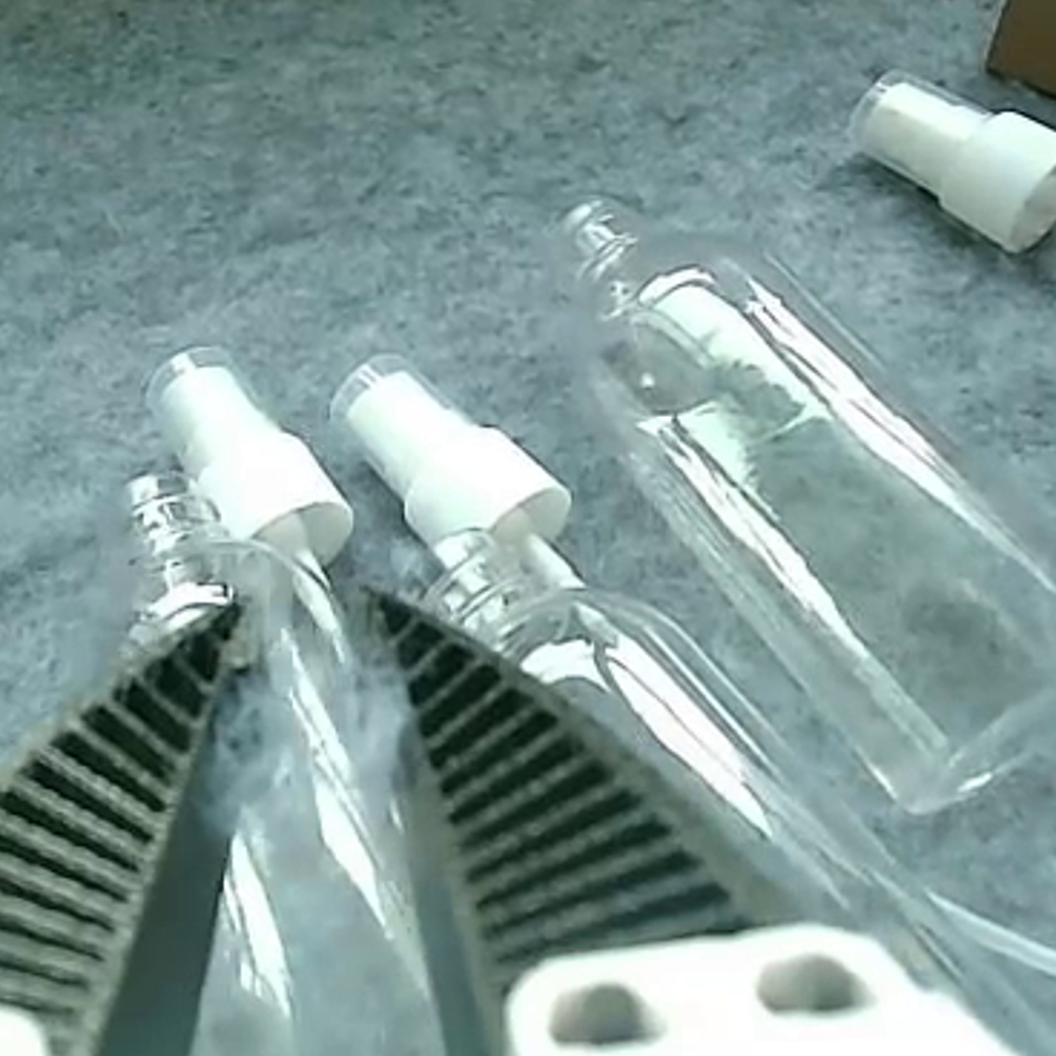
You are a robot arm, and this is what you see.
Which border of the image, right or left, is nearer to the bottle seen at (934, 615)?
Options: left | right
right
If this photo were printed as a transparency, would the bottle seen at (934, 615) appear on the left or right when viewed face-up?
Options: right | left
right
